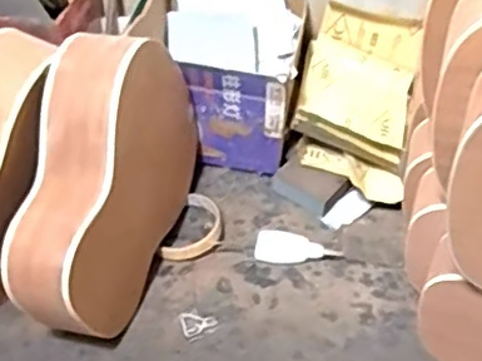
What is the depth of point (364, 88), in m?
0.788
